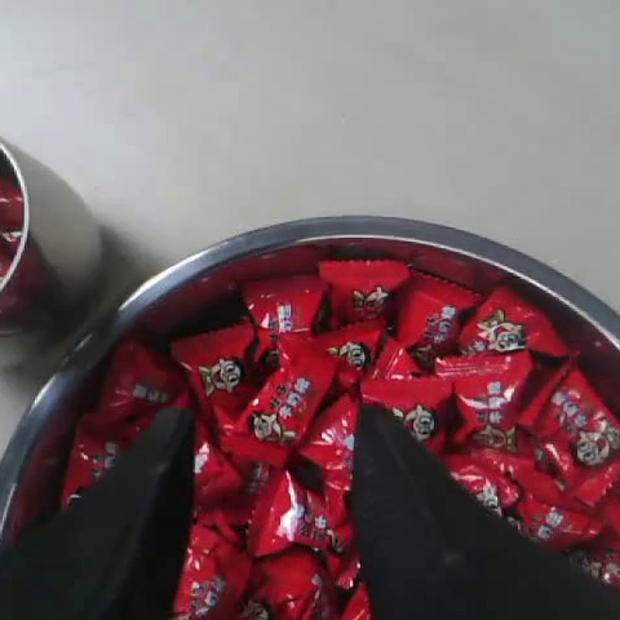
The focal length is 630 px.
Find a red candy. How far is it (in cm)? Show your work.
Position in the image: (364, 284)
Opposite edges: (364, 261), (365, 320)
Apparent size = √((365 − 364)² + (320 − 261)²) = 59 px
Actual size ≈ 2.1 cm
Depth = focal length × actual size ÷ apparent size = 630 × 2.1 ÷ 59 = 22.4 cm
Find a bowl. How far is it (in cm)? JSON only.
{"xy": [193, 297], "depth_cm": 21.4}
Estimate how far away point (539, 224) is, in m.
0.242
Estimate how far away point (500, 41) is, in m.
0.255
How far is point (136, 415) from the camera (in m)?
0.216
